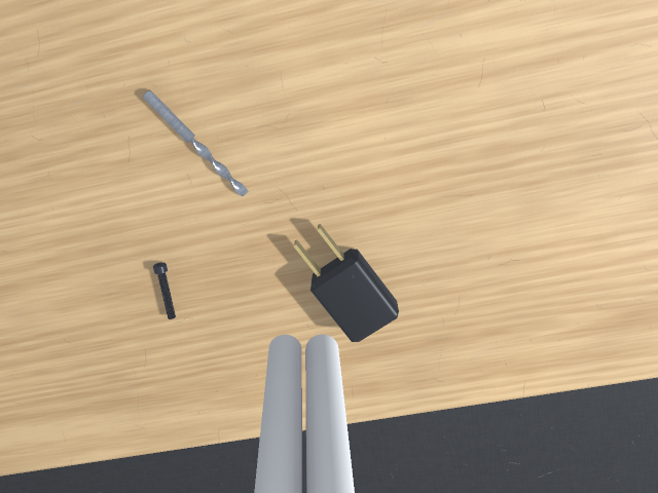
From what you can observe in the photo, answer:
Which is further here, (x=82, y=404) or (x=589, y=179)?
(x=82, y=404)

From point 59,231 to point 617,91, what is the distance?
0.25m

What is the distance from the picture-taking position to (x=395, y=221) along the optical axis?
299mm

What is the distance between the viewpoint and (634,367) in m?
0.32

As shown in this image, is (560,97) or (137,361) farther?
(137,361)

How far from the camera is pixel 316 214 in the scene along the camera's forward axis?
298mm

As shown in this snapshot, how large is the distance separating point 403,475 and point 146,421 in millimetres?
845

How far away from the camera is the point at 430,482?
3.640 ft

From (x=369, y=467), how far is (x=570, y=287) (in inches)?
34.07

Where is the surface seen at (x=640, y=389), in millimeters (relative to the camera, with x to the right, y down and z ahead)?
(465, 215, 1042)

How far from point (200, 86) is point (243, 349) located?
4.91 inches

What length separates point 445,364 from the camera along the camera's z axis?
32.3cm

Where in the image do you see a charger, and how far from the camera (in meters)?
(351, 291), 0.294 meters

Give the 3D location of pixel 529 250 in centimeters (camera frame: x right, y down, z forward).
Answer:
(8.8, 0.2, 30.3)

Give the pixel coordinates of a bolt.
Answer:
(165, 288)

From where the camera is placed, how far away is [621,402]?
1.05 meters

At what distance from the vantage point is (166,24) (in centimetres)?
27.1

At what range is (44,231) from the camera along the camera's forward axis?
303mm

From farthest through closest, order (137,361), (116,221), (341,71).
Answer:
(137,361) > (116,221) > (341,71)
